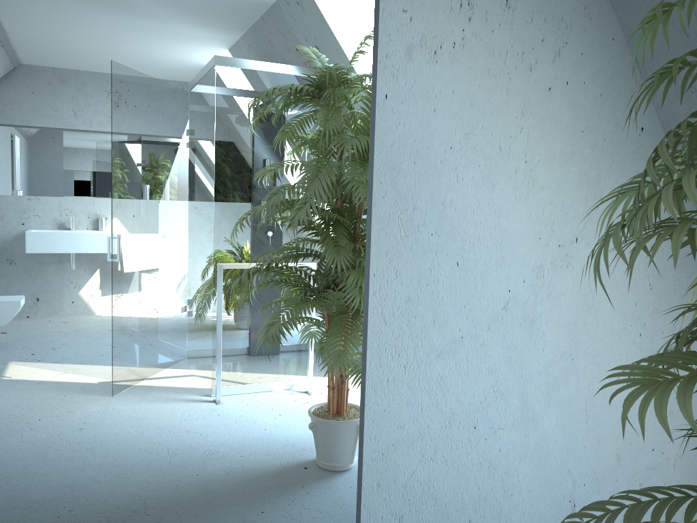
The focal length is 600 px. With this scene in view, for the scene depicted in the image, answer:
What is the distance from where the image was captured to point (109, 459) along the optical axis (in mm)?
1468

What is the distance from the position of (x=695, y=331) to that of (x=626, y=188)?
31 cm

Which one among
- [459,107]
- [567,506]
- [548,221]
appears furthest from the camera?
[567,506]

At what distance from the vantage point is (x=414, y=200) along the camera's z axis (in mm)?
1715

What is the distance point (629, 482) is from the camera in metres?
2.18

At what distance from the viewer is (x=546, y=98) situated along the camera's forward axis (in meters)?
1.86

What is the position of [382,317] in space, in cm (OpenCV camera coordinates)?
(10, 16, 171)

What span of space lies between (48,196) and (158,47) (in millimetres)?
428

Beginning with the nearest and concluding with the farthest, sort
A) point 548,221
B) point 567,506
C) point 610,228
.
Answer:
1. point 610,228
2. point 548,221
3. point 567,506

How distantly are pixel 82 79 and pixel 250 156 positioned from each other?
0.42 metres

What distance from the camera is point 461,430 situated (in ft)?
6.10

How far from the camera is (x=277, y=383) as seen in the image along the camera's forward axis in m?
1.62

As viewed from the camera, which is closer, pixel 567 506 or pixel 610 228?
pixel 610 228

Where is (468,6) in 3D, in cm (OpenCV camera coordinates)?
(34, -73, 172)

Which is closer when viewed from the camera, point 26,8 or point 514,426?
point 26,8

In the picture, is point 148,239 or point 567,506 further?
point 567,506

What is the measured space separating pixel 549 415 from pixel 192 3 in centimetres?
163

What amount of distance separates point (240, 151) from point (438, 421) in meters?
0.98

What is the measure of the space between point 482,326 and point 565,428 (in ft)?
1.68

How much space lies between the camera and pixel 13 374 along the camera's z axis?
137 centimetres

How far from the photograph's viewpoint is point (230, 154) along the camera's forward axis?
1512mm

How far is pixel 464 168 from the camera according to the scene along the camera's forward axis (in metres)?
1.77

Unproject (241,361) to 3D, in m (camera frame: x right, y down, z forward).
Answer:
(-0.28, 0.26, 1.58)
